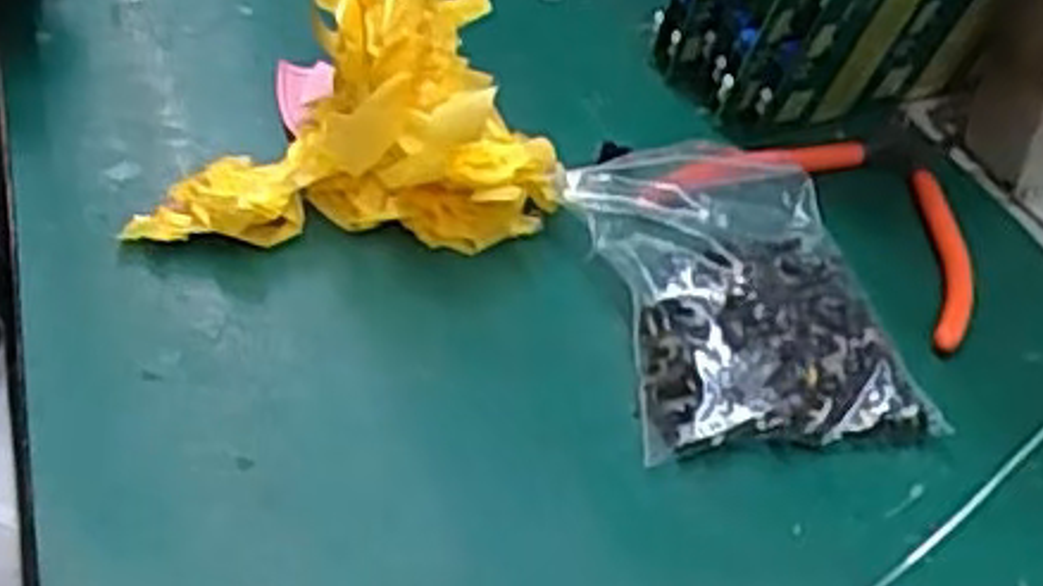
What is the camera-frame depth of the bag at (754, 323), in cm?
49.7
